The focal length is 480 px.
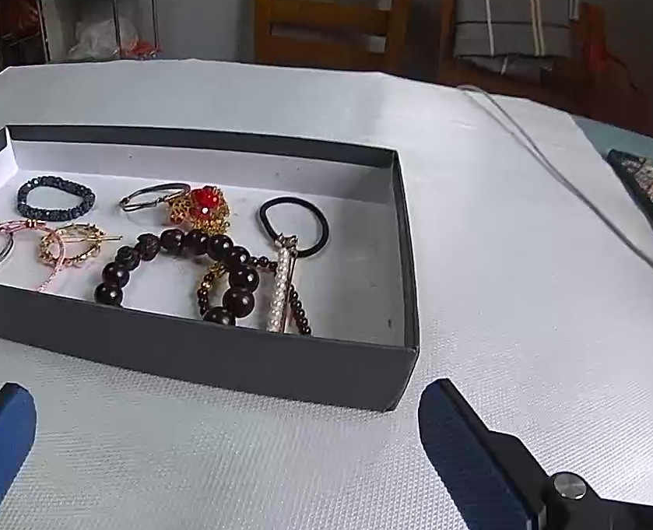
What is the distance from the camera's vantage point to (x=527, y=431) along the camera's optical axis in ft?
0.635

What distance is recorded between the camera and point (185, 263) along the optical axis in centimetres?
25.1

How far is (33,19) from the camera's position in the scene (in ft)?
6.327

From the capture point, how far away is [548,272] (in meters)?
0.284

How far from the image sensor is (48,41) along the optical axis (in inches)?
45.75

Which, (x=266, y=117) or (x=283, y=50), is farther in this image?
(x=283, y=50)

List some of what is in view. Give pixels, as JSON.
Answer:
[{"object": "black hair tie", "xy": [295, 226]}]

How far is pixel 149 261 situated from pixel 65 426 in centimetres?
10.8

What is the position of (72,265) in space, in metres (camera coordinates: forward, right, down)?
(0.239, -0.139, 0.001)

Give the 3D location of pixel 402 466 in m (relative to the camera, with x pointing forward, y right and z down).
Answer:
(0.176, 0.033, 0.078)

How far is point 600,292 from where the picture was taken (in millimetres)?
275

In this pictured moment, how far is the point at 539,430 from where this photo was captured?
19.4 centimetres

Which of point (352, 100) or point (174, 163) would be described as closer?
point (174, 163)

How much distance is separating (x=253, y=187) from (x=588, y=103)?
99.2cm

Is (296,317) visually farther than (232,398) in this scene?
Yes

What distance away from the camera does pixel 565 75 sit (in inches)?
38.85

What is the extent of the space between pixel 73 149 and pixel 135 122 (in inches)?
4.21

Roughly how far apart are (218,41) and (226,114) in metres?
0.958
